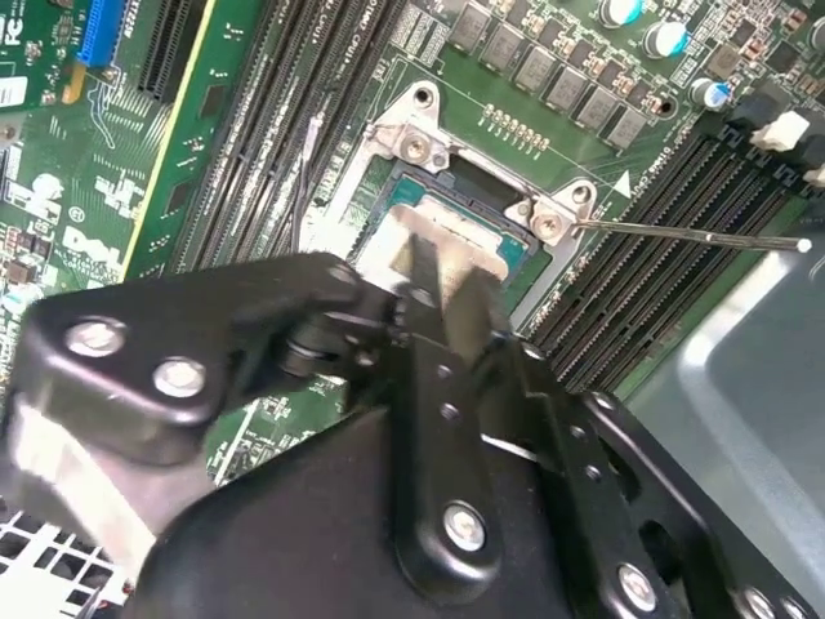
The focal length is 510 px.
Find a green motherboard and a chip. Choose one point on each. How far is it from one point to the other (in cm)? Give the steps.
Green motherboard: pixel (182, 136), depth: about 13.0 cm
Chip: pixel (503, 45), depth: about 13.8 cm
Difference across the image: about 8.8 cm
Depth difference = 13.8 - 13.0 = 0.8 cm
Distance = sqrt(difference across the image^2 + depth difference^2) = sqrt(8.8^2 + 0.8^2) = 8.8 cm
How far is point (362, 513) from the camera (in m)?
0.067
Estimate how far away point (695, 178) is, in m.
0.151
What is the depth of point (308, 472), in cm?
6.9
